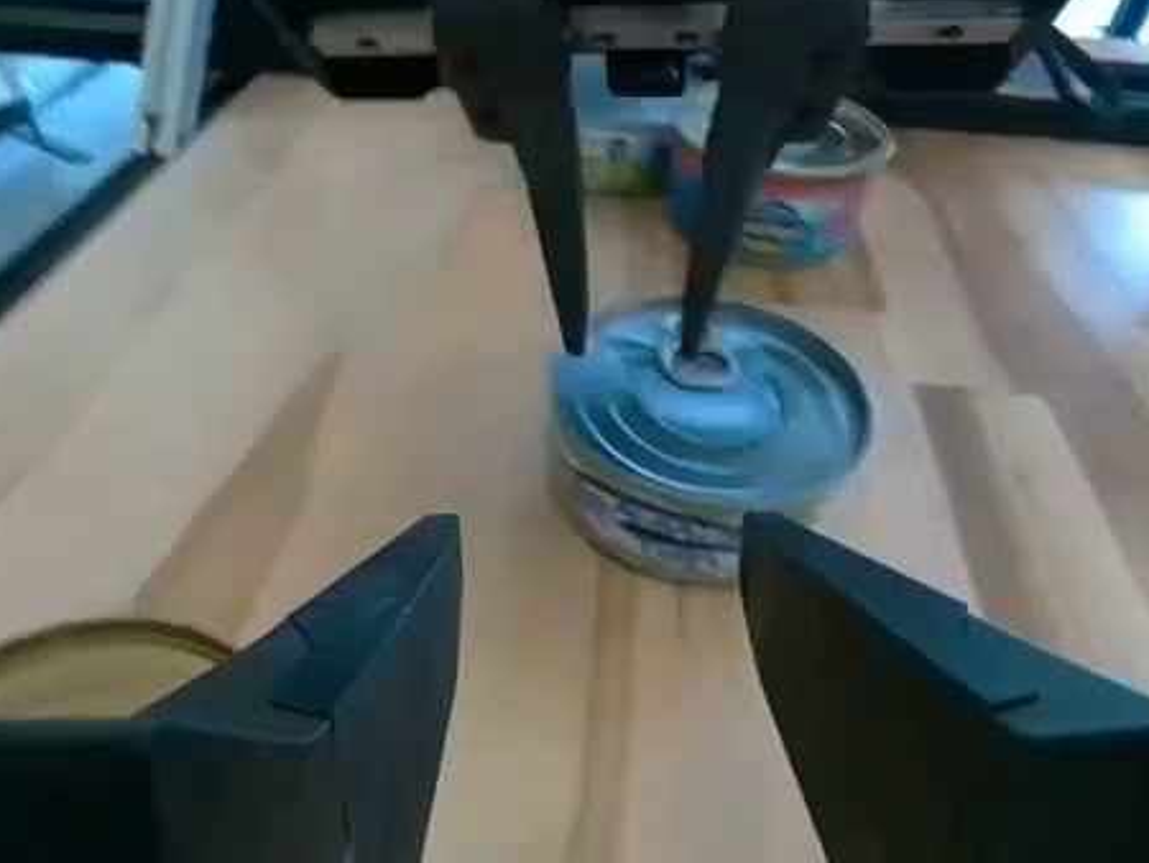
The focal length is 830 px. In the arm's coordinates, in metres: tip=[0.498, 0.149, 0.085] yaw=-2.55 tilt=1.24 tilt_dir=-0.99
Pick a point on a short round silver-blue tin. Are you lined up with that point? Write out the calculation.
Short round silver-blue tin: at (705, 442)
Going straight down, the gripper lands at: (575, 838)
Error right in the image ≈ 0.034 m
Error up in the image ≈ 0.082 m
Image right, in the arm's axes = (cos(yaw), sin(yaw)) = (cos(-2.55), sin(-2.55)) = (-0.830, -0.558)
Image up, in the arm's axes = (-sin(yaw), cos(yaw)) = (0.558, -0.830)
Move = error right × image right + error up × image up = 0.034 × (-0.830, -0.558) + 0.082 × (0.558, -0.830) = (0.018, -0.087) m
Goal = tip + move = (0.498, 0.149) + (0.018, -0.087) = (0.516, 0.062) m
Distance to move = √(0.018² + (-0.087)²) = 0.089 m
Lined up (within 0.02 m)? 0.089 ≥ 0.02, so no
